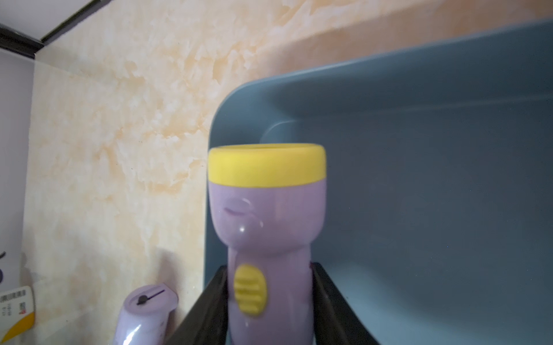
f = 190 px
side-to-side offset of the grey-blue tray seen at (431, 121) from fingertips
(in inches) Format: JSON Use signs: + is right.

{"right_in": 2.9}

Tell me the along-axis distance from the gripper's tips to the grey-blue tray seen at (431, 121). (in inches) Format: JSON

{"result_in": 1.1}

The grey-blue tray seen at (431, 121): how far above or below the gripper axis, as the wrist camera sees it (inches)? Format: JSON Positive means down.

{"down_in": -2.6}

